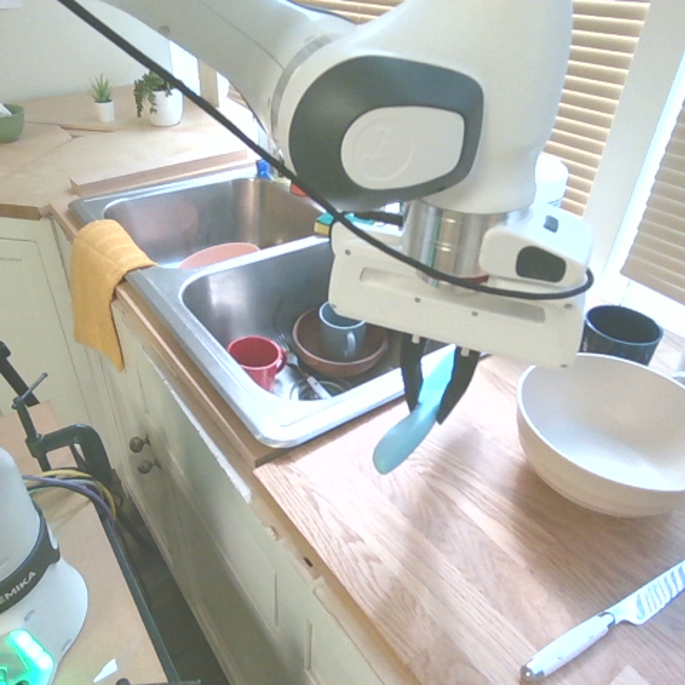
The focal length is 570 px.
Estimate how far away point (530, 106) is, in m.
0.322
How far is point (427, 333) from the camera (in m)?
0.458
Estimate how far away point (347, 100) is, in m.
0.292
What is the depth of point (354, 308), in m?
0.477
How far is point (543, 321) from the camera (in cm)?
40.6
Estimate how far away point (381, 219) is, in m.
0.434
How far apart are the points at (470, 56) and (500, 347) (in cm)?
21.3
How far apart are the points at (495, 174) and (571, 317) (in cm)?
11.6
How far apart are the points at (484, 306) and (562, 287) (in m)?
0.058
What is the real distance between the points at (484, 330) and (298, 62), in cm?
23.3
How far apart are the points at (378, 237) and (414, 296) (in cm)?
5.3
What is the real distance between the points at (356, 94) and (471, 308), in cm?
19.8
